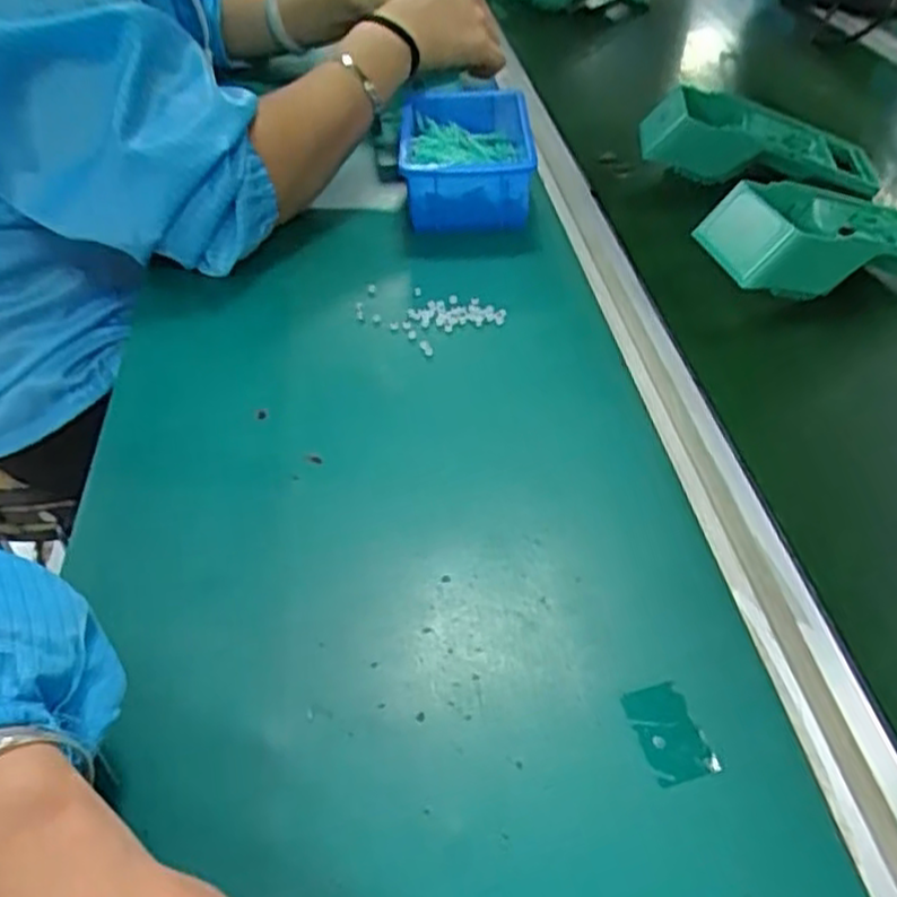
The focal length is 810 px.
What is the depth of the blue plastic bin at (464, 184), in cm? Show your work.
Opposite edges: (468, 90), (468, 231)
Physical size ≈ 10.9 cm
Apparent size = 231 − 90 = 141 px
Depth = focal length × physical size ÷ apparent size = 810 × 10.9 ÷ 141 = 62.6 cm
